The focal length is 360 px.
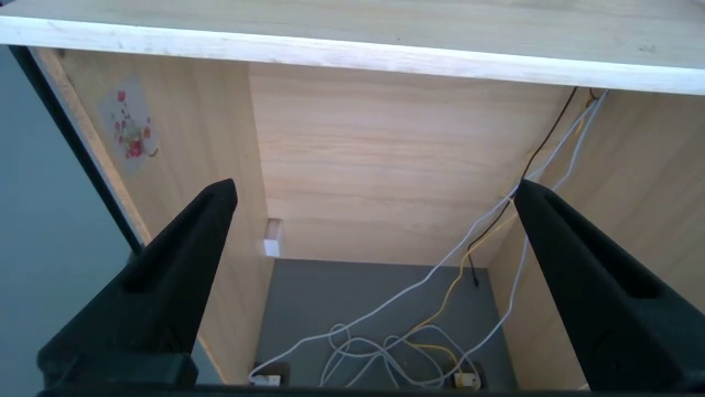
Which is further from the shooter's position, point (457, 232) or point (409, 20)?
point (457, 232)

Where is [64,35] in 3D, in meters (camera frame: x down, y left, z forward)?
(-0.112, 0.188, 0.243)

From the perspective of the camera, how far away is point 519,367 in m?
1.047

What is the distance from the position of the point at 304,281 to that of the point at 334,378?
301 millimetres

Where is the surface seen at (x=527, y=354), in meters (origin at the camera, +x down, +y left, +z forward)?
(0.392, -0.466, 1.012)

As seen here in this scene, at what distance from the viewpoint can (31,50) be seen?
271 mm

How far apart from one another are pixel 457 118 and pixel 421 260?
0.545 meters

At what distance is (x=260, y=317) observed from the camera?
1058 millimetres

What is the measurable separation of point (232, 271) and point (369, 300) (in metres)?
0.528

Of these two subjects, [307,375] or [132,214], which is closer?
[132,214]

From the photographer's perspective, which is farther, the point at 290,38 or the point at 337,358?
the point at 337,358

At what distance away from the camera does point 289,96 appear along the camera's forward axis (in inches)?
31.92

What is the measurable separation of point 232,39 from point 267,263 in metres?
0.919

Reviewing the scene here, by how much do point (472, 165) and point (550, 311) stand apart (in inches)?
16.00

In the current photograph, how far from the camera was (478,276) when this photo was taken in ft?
4.060

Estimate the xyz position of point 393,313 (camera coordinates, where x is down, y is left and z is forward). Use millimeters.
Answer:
(320, -122, 1140)

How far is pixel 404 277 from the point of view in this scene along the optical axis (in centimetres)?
121.7

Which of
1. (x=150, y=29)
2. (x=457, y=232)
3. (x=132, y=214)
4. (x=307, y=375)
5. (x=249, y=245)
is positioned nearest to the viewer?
(x=150, y=29)

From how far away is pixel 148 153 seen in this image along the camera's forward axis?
1.329 ft

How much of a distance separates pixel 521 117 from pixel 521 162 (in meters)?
0.138

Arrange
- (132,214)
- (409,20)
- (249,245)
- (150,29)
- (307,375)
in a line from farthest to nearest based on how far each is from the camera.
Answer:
(307,375)
(249,245)
(132,214)
(409,20)
(150,29)

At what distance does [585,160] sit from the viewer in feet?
2.697

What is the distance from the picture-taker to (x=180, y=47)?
0.245 metres
